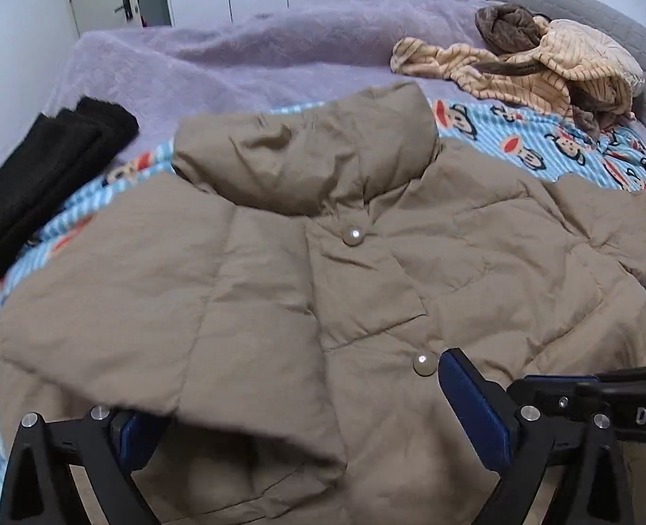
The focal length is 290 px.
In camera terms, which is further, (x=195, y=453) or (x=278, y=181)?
(x=278, y=181)

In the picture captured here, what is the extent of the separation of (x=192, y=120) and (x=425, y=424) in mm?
295

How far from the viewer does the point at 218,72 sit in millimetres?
402

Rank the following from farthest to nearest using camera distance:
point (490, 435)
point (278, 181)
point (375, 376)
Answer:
point (278, 181)
point (375, 376)
point (490, 435)

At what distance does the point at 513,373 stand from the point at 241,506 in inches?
6.34

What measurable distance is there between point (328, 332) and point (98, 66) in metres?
0.67

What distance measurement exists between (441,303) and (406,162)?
0.12 meters

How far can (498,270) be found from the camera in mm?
187

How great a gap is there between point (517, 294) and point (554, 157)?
1.118ft

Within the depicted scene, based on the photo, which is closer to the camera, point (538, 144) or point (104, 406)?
point (104, 406)

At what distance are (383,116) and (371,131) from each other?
24 millimetres

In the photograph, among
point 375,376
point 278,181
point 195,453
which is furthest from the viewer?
point 278,181

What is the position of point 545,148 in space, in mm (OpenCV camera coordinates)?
(363, -185, 345)

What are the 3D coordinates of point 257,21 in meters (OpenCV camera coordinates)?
(-0.132, -0.506, 0.444)

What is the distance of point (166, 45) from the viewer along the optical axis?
0.44 m

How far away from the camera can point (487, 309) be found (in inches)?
6.70

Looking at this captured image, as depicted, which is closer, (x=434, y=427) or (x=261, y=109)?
(x=434, y=427)

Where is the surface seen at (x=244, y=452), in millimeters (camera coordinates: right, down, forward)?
(-35, 88, 111)

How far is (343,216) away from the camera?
0.708 ft

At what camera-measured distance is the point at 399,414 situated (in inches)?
5.03

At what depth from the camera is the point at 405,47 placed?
1.600 ft

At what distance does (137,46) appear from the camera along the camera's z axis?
15.38 inches

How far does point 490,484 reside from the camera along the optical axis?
0.09 meters
